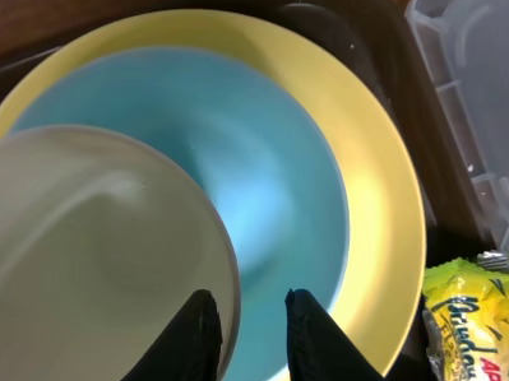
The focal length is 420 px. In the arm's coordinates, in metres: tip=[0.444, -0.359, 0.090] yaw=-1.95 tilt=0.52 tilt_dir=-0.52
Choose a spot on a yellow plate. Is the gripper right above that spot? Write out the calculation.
Yellow plate: pixel (378, 298)
Spot straight below the gripper: (227, 255)
Gap right in the picture ≈ 0.063 m
Gap up in the picture ≈ -0.017 m
Picture right, in the arm's axes = (cos(yaw), sin(yaw)) = (cos(-1.95), sin(-1.95)) = (-0.370, -0.929)
Picture up, in the arm's axes = (-sin(yaw), cos(yaw)) = (0.929, -0.370)
Move = gap right × picture right + gap up × picture up = 0.063 × (-0.370, -0.929) + (-0.017) × (0.929, -0.370) = (-0.039, -0.052) m
Target = tip + move = (0.444, -0.359) + (-0.039, -0.052) = (0.405, -0.411) m
Length of the move = √((-0.039)² + (-0.052)²) = 0.065 m
Lined up (within 0.02 m)? 0.065 ≥ 0.02, so no
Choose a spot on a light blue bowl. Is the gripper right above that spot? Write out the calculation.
Light blue bowl: pixel (176, 96)
Spot straight below the gripper: (227, 255)
Gap right in the picture ≈ -0.020 m
Gap up in the picture ≈ 0.062 m
Picture right, in the arm's axes = (cos(yaw), sin(yaw)) = (cos(-1.95), sin(-1.95)) = (-0.370, -0.929)
Picture up, in the arm's axes = (-sin(yaw), cos(yaw)) = (0.929, -0.370)
Move = gap right × picture right + gap up × picture up = -0.020 × (-0.370, -0.929) + 0.062 × (0.929, -0.370) = (0.065, -0.004) m
Target = tip + move = (0.444, -0.359) + (0.065, -0.004) = (0.509, -0.363) m
Length of the move = √(0.065² + (-0.004)²) = 0.065 m
Lined up (within 0.02 m)? 0.065 ≥ 0.02, so no
